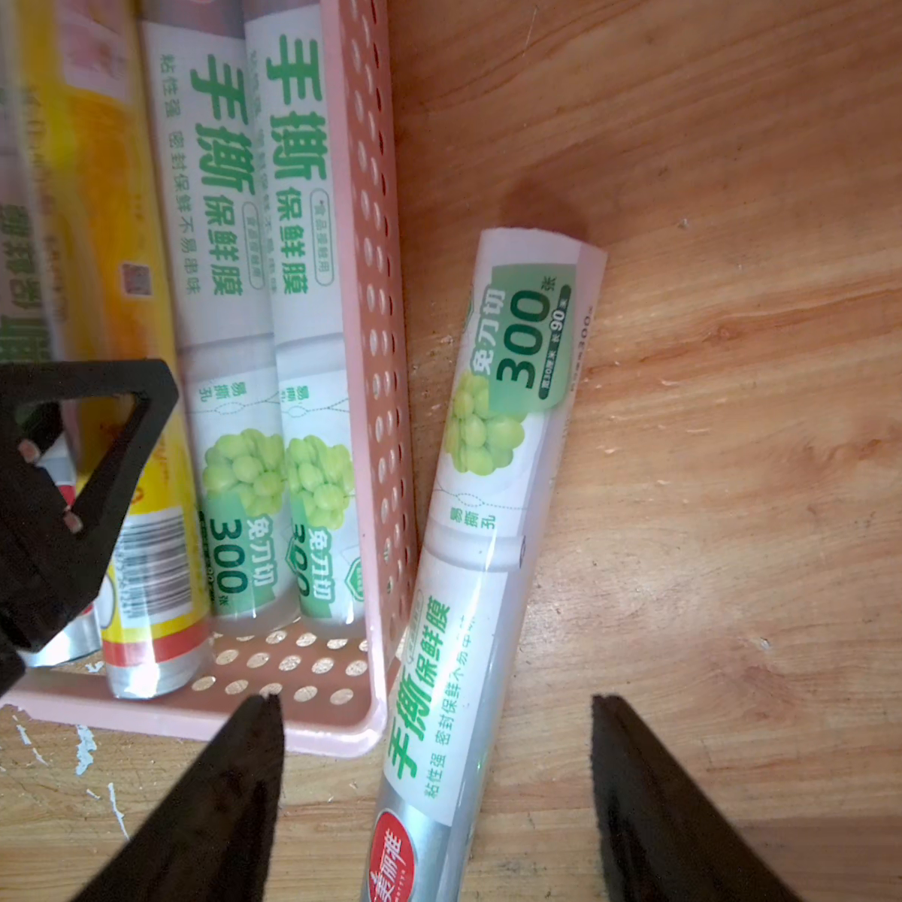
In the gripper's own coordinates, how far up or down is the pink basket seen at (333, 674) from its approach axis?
Down: 0.081 m
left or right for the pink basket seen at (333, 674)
Left
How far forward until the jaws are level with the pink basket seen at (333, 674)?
About 0.080 m
